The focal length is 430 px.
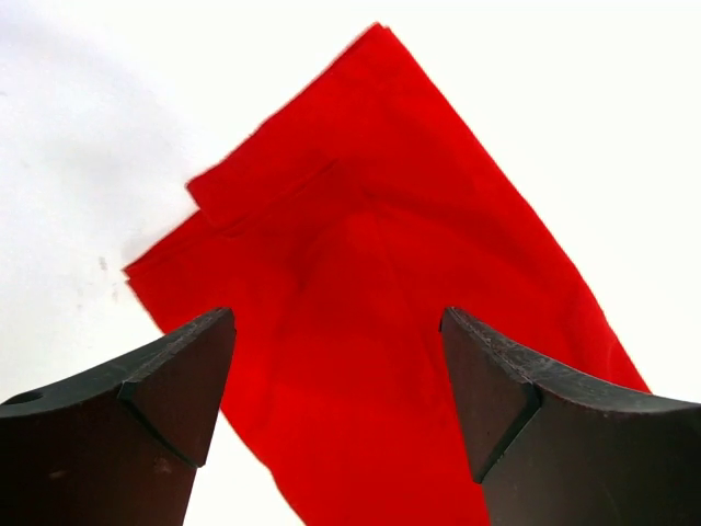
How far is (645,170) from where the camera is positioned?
23.1cm

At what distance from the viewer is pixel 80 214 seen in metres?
0.239

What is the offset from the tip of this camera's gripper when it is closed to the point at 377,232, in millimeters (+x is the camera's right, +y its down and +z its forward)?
(19, -36, 85)

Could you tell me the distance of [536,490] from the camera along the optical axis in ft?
0.248

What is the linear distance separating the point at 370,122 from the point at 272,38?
67mm

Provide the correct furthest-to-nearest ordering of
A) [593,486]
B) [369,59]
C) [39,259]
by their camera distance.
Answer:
[39,259] > [369,59] > [593,486]

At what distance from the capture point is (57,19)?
22.0 cm

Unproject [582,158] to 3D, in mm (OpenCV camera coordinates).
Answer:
(124, -60, 230)

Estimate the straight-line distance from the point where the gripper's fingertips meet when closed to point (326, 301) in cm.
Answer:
9.6

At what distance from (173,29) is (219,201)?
0.091 meters

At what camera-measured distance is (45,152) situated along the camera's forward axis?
0.233 m

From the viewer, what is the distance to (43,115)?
0.229m

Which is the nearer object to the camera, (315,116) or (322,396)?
(315,116)

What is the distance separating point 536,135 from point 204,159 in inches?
7.07

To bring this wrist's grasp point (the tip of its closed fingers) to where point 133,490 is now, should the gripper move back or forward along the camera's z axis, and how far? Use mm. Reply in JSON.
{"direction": "back", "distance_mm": 67}

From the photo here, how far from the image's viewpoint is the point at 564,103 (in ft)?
0.738

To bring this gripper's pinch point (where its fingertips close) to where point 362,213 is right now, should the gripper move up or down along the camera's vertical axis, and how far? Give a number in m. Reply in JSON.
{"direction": "up", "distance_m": 0.047}

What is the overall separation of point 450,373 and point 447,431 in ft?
0.439

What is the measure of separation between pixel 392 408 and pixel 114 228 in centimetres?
19.1

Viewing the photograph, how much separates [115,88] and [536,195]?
23.4cm

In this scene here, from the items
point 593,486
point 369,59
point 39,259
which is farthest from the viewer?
point 39,259

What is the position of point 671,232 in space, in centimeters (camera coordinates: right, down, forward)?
(17.8, -2.0, 23.7)

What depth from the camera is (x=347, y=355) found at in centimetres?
25.1

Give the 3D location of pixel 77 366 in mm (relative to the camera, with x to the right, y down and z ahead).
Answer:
(-167, 59, 256)

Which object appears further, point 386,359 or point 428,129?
point 386,359

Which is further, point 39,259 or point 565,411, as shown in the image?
point 39,259

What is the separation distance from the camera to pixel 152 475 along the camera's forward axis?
0.090 meters
